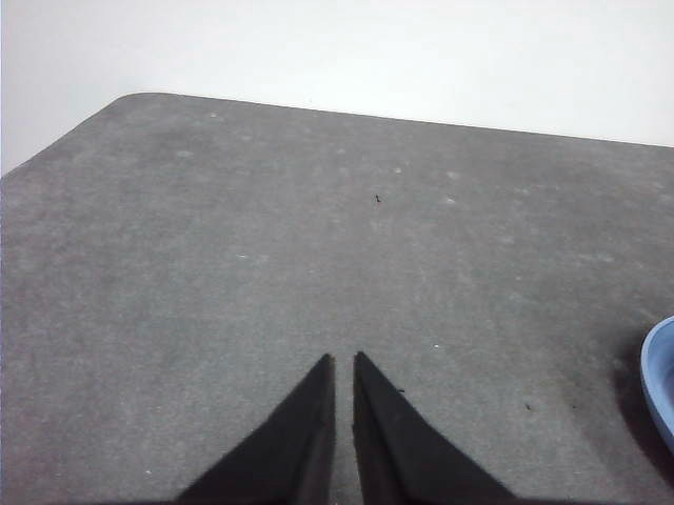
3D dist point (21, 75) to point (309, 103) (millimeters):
405
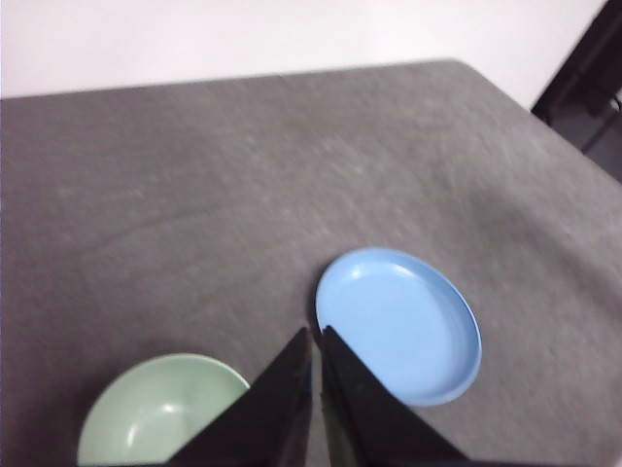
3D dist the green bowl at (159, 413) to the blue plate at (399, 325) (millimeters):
277
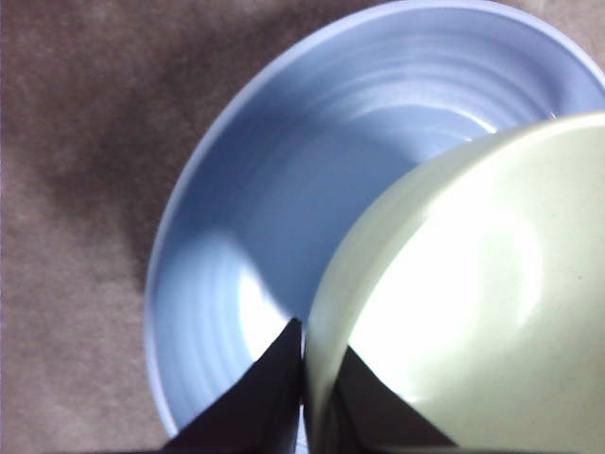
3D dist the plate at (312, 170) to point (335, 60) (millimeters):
38
